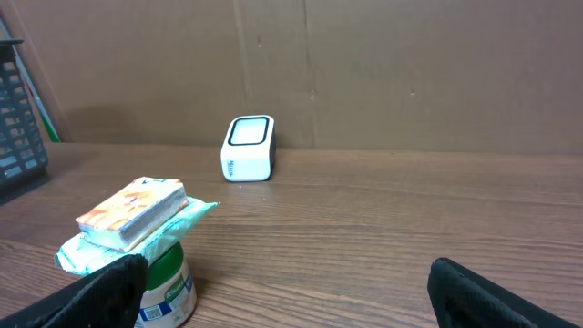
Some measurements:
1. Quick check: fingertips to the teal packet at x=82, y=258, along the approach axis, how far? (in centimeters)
about 10.5 cm
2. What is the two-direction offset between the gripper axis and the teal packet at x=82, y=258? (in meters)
left 0.163 m; down 0.093 m
